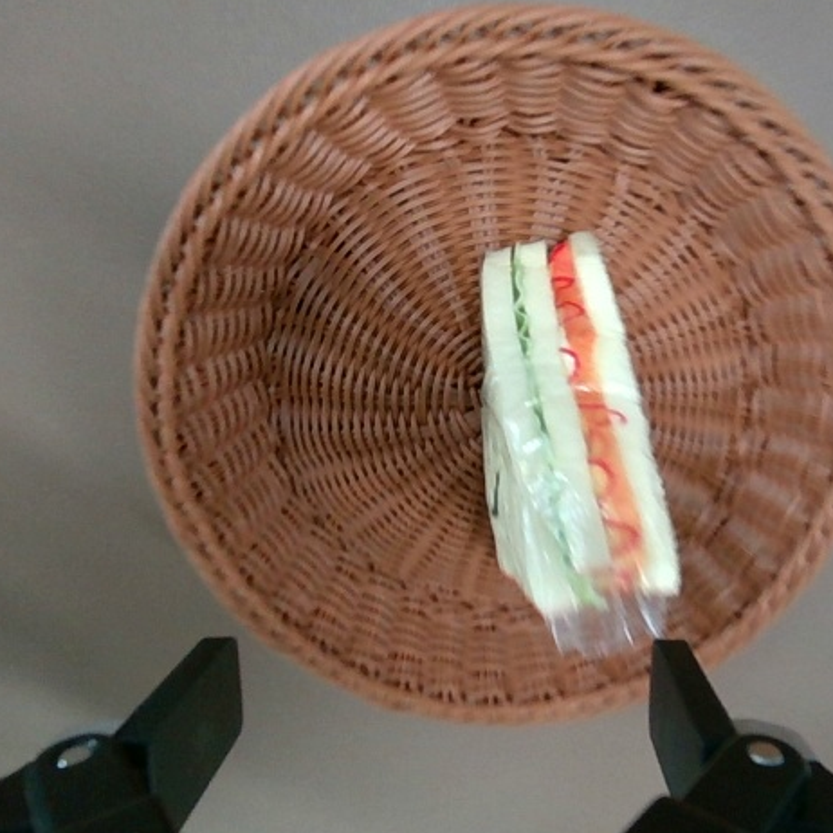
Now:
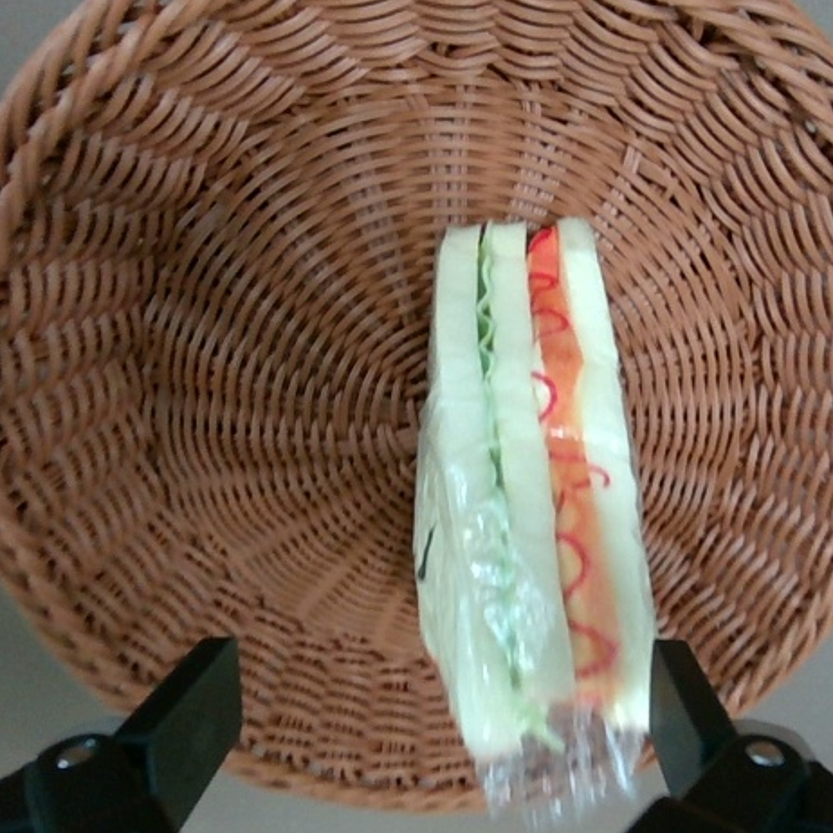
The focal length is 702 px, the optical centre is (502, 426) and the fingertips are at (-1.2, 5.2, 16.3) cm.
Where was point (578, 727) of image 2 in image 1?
[616, 591]
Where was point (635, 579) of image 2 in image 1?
[650, 484]
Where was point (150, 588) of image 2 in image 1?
[289, 557]
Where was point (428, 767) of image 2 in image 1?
[517, 687]
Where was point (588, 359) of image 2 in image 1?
[601, 334]
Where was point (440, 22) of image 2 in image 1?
[464, 105]
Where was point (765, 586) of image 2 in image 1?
[779, 511]
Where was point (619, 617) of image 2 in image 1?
[640, 511]
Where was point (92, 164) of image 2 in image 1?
[233, 240]
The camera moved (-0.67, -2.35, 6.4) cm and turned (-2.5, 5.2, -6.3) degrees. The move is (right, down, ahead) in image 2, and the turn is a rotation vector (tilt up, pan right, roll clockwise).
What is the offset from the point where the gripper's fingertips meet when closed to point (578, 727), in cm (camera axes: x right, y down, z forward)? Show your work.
In image 1: (616, 591)
Lens distortion: small
Without the rotation = (616, 591) rotated by (2.5, -5.2, 6.3) degrees = (534, 565)
Disparity in y = 565 - 727 = -162 px
Pixels from centre = 565 - 426 = 139 px
Depth = (focal length × move down - pixels from centre × move ahead) / disparity = (702 × (-2.35) - 139 × 6.4) / (-162) = (-1649.7 - 889.6) / (-162) = -2539.3 / (-162) = 15.7 cm
Right of the camera = (x - centre x) × depth / focal length = (578 - 502) × 15.7 / 702 = 1.7 cm
Down from the camera = (y - centre y) × depth / focal length = (727 - 426) × 15.7 / 702 = 6.7 cm
From the fingertips = (right, down, depth) - fingertips = (1.7, 6.7, 15.7) - (-1.2, 5.2, 16.3) = (2.9, 1.5, -0.6) cm
Between the fingers? maybe
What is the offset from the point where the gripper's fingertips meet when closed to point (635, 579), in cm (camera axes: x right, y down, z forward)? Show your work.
In image 1: (650, 484)
Lens distortion: small
Without the rotation = (650, 484) rotated by (2.5, -5.2, 6.3) degrees = (579, 465)
Disparity in y = 465 - 579 = -114 px
Pixels from centre = 465 - 426 = 39 px
Depth = (focal length × move down - pixels from centre × move ahead) / disparity = (702 × (-2.35) - 39 × 6.4) / (-114) = (-1649.7 - 249.6) / (-114) = -1899.3 / (-114) = 16.7 cm
Right of the camera = (x - centre x) × depth / focal length = (635 - 502) × 16.7 / 702 = 3.2 cm
Down from the camera = (y - centre y) × depth / focal length = (579 - 426) × 16.7 / 702 = 3.6 cm
From the fingertips = (right, down, depth) - fingertips = (3.2, 3.6, 16.7) - (-1.2, 5.2, 16.3) = (4.4, -1.6, 0.4) cm
Between the fingers? maybe
